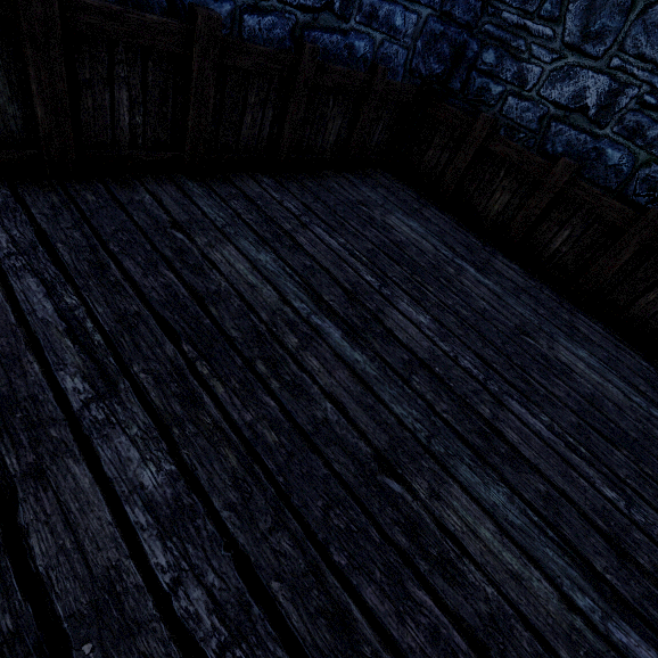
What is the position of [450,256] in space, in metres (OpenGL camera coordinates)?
(1.22, 0.73, -3.64)

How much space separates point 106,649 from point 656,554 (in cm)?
251

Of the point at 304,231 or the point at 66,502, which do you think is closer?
the point at 66,502

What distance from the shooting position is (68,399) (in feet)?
4.85

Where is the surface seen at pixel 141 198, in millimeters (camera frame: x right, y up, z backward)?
(-1323, 926, -2551)

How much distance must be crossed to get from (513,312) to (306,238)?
1967 millimetres

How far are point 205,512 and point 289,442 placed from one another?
441 mm

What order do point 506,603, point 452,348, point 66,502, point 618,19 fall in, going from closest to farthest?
point 66,502 → point 506,603 → point 452,348 → point 618,19

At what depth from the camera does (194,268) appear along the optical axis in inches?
88.4

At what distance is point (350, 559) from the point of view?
1.43m

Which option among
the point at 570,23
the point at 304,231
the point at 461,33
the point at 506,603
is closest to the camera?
the point at 506,603

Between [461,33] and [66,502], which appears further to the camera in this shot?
[461,33]

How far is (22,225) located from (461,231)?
13.1ft

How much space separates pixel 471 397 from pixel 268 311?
137 centimetres

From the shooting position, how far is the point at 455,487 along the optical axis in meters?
1.81

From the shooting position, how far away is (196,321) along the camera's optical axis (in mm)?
1964

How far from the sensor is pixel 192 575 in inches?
48.6

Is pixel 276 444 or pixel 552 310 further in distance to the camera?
pixel 552 310

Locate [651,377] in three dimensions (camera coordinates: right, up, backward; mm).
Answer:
(2930, -433, -3304)

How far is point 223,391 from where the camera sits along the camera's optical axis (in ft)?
5.69

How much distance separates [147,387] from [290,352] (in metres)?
0.74

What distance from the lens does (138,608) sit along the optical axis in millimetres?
1136

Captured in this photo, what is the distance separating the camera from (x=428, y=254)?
351 cm
